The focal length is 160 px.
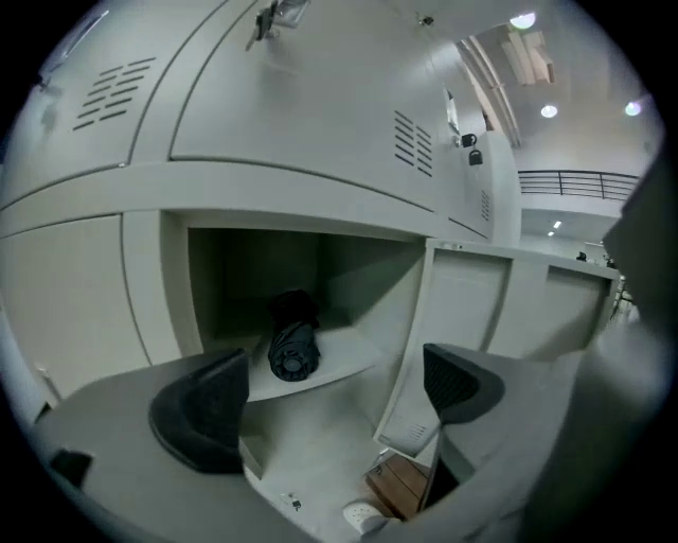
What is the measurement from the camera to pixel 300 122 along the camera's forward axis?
89 mm

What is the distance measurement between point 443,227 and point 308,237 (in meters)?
0.409

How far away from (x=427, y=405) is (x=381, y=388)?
0.091 m

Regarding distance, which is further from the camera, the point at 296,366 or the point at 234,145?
the point at 296,366

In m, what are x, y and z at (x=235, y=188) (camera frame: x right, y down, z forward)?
(-0.063, -0.049, 0.082)

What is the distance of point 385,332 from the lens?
0.859ft

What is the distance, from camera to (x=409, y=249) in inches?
8.58

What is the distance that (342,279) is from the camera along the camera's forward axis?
1.309 feet

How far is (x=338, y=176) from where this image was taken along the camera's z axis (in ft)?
0.366

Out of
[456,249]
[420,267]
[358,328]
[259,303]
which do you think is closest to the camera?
[456,249]

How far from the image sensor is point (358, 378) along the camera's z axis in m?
0.324

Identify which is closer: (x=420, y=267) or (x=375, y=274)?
(x=420, y=267)

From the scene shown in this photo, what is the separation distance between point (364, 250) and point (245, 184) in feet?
0.850

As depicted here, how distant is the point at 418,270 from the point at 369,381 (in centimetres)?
25.5

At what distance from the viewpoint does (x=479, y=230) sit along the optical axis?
10.63 inches

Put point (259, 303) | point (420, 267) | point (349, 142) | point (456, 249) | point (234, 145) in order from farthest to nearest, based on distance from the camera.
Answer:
point (259, 303)
point (420, 267)
point (456, 249)
point (349, 142)
point (234, 145)

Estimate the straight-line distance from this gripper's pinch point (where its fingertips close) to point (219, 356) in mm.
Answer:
85

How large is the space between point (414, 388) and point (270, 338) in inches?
10.61

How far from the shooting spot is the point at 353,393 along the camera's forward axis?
0.341m

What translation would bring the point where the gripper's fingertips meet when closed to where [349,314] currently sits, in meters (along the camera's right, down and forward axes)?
(0.017, 0.056, 0.263)

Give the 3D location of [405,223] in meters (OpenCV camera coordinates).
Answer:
(0.068, -0.047, 0.153)

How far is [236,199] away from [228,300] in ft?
1.472

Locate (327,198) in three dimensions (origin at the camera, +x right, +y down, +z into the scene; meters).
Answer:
(-0.008, -0.051, 0.111)

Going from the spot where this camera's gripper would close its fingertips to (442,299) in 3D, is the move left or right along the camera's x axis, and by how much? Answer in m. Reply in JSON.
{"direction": "right", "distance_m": 0.126}

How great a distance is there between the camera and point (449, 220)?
0.663 feet

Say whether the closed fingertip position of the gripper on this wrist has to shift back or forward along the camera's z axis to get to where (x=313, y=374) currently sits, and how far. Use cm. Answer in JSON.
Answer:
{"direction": "forward", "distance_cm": 9.6}

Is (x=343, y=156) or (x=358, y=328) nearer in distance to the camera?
(x=343, y=156)
